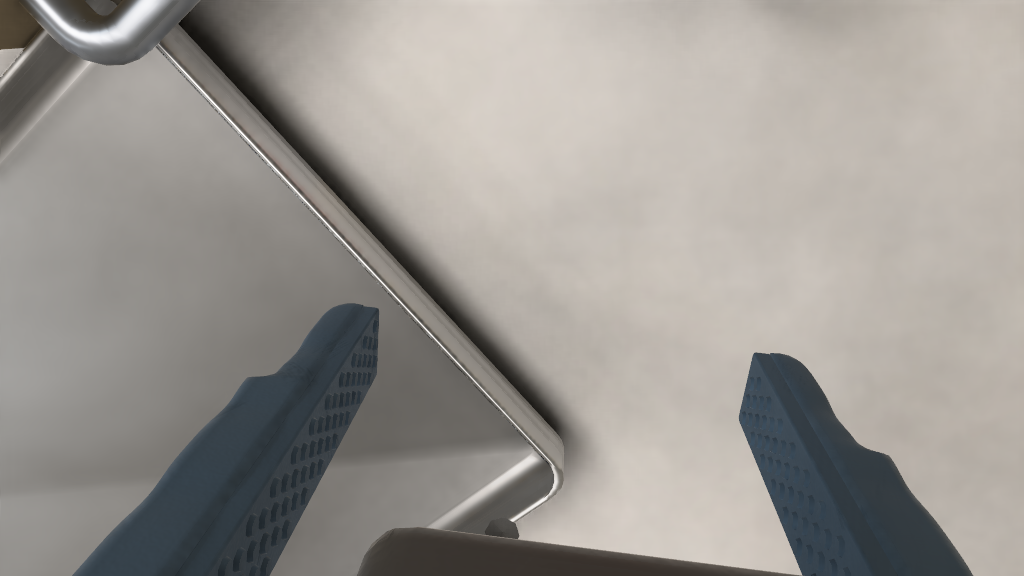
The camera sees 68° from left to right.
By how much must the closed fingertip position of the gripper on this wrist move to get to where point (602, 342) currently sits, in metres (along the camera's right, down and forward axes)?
(0.019, 0.001, 0.079)

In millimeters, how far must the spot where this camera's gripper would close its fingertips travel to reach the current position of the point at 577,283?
76

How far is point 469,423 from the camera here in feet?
0.845

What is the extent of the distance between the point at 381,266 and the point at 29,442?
0.157 metres

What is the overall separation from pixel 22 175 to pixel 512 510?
0.189 metres

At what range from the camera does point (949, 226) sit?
0.226 m

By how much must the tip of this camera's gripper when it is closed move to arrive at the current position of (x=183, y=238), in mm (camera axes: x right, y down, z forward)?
(-116, -32, 75)

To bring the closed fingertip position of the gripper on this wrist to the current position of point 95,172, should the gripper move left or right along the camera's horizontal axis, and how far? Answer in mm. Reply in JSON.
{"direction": "left", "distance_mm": 141}

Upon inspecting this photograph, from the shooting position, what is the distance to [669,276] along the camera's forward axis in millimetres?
238

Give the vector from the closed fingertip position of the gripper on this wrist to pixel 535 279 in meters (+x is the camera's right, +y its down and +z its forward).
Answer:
(-0.003, -0.019, 0.074)

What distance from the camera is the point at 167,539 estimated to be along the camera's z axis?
9.0cm

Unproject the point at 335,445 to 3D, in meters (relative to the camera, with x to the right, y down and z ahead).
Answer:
(-0.032, 0.029, 0.138)

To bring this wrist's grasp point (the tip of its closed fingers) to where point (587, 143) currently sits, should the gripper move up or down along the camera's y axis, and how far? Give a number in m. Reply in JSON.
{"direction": "up", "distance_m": 0.060}

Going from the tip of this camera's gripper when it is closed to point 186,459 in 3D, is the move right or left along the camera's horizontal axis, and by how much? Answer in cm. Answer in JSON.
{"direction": "left", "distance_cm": 5.6}

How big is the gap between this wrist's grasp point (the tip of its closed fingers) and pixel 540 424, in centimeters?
8.5

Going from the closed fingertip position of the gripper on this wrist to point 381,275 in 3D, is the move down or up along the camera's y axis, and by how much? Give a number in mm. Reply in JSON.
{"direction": "up", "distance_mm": 20}

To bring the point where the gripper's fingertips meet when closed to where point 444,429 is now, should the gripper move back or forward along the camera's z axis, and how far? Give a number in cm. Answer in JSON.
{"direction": "forward", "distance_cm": 9.2}

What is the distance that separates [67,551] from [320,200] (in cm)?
18.4

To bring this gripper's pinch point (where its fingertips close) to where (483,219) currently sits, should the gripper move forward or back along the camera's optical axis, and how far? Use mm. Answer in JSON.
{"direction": "forward", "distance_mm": 68}

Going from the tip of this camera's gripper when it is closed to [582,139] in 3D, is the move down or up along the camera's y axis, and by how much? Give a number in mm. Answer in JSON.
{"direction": "up", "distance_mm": 61}
